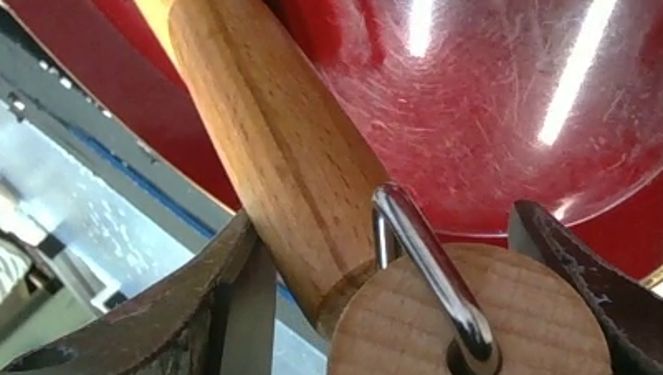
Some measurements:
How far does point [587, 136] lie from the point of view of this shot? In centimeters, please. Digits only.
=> 15.7
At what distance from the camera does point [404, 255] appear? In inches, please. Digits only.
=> 4.0
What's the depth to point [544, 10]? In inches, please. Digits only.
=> 5.5
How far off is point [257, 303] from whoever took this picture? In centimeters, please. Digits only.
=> 10.3
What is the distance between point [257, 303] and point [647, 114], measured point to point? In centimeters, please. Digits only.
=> 8.9
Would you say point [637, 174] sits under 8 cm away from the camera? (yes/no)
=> no
